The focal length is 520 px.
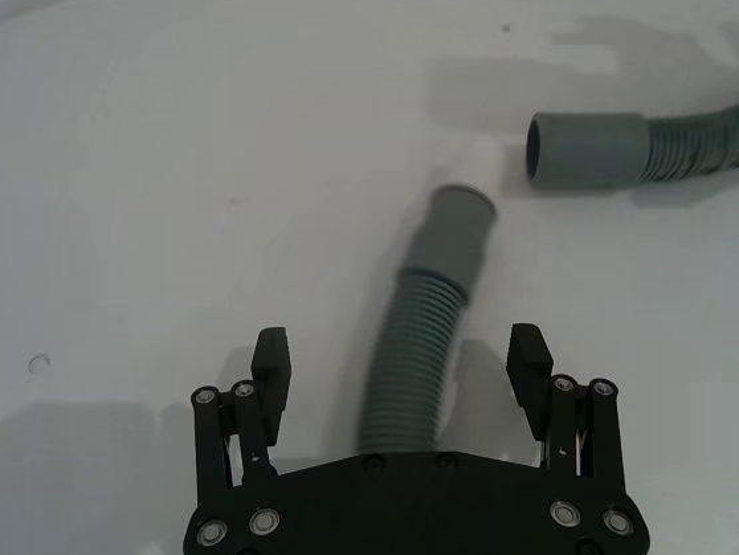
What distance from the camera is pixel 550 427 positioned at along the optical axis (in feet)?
0.42

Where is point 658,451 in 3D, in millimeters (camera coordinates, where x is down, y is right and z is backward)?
(51, 85, -149)

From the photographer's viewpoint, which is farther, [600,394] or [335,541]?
[600,394]

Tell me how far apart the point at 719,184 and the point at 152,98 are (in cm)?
23.1

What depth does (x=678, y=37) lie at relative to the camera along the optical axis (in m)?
0.25

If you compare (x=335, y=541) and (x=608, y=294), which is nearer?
(x=335, y=541)

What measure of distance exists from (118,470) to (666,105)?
0.25 metres

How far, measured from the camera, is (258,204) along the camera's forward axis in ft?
0.61

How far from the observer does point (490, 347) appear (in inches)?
6.55

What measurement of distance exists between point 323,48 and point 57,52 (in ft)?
0.39

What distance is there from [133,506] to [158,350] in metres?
0.04

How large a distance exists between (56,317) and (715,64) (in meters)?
0.29

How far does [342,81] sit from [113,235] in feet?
0.35

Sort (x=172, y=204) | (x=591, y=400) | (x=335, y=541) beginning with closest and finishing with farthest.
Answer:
1. (x=335, y=541)
2. (x=591, y=400)
3. (x=172, y=204)

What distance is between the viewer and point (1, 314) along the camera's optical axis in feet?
0.55

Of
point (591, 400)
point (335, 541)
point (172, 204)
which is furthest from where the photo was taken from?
point (172, 204)

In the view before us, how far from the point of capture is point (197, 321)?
16.7 centimetres

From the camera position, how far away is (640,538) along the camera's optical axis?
0.294ft

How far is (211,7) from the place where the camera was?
24.0cm

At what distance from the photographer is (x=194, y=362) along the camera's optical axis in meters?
0.16

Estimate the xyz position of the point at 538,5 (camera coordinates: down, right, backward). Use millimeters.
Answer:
(-133, 82, -251)

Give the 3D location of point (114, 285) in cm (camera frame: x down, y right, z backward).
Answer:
(0.3, -8.4, -17.3)

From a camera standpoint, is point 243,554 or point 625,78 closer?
point 243,554
